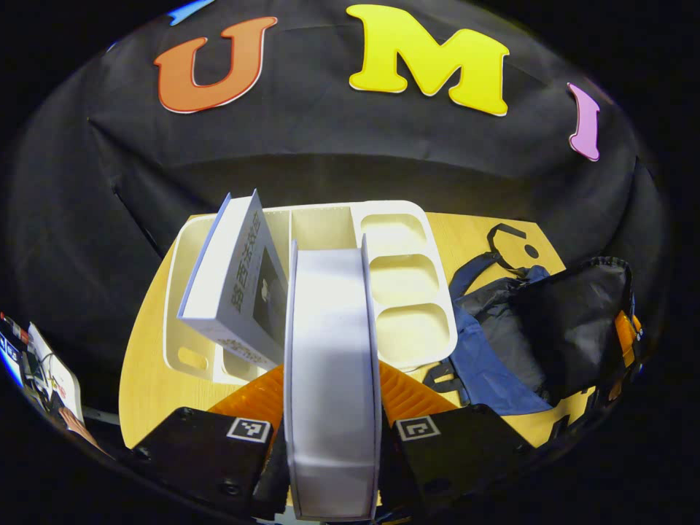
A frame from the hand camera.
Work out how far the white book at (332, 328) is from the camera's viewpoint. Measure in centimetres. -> 11.8 cm.
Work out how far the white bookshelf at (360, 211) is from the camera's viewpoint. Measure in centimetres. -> 29.6 cm.
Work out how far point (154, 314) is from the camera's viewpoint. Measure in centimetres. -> 33.6 cm.
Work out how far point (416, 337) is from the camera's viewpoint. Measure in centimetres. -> 24.2 cm.
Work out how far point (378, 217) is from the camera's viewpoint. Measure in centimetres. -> 29.8 cm.
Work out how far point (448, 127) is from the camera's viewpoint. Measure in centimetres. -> 38.3 cm.
